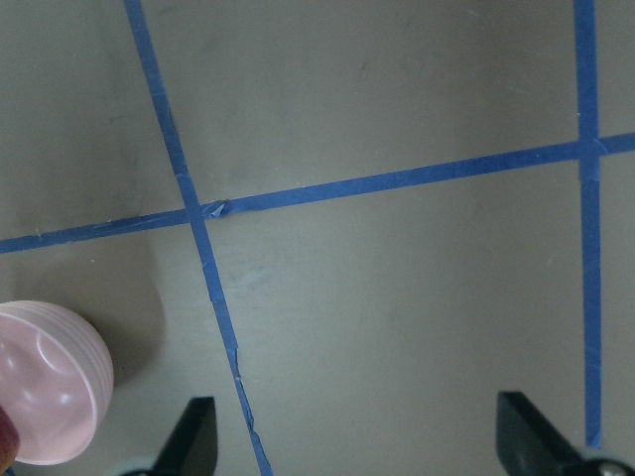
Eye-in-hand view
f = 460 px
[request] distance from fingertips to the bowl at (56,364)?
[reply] ~29.1 cm
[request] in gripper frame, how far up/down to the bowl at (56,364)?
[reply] down 5.8 cm
